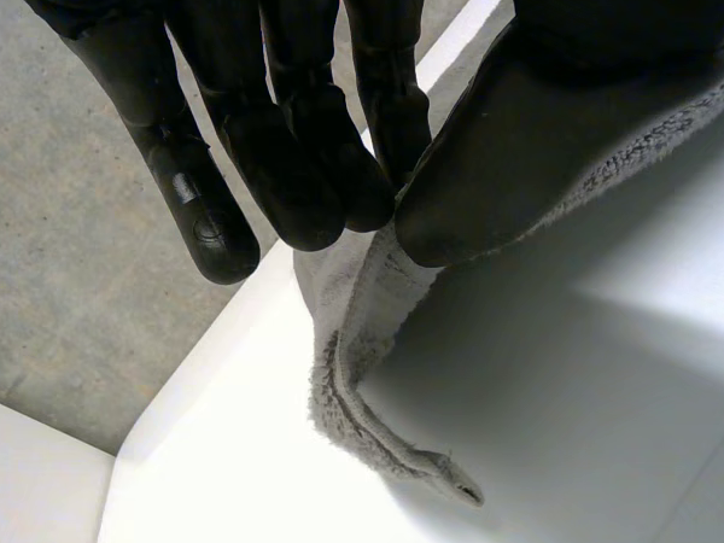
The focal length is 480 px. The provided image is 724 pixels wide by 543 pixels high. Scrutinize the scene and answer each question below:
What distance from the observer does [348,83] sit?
0.610m

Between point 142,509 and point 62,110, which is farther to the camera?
point 62,110

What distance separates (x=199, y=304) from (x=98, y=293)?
11.4 cm

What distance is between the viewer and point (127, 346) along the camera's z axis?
1.896 ft

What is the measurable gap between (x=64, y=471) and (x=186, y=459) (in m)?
0.213

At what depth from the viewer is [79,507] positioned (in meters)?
0.464

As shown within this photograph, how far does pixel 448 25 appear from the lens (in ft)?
2.095

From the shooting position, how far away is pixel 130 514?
1.334 ft

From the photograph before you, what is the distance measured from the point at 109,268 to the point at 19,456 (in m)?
0.212

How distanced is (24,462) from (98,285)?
0.641 feet

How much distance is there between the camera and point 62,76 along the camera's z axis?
50.1 centimetres

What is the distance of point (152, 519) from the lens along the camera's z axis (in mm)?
366

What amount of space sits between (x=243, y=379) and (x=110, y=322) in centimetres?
26.5

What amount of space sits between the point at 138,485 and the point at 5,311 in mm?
258

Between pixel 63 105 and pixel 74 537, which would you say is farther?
pixel 63 105

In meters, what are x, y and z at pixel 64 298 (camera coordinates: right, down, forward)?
(-0.342, 0.031, 0.544)

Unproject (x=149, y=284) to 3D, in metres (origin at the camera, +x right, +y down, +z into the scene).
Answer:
(-0.257, 0.015, 0.572)

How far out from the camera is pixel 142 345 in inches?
22.98

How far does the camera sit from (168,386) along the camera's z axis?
58.2 centimetres

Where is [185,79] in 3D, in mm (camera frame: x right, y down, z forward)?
(-201, -220, 540)
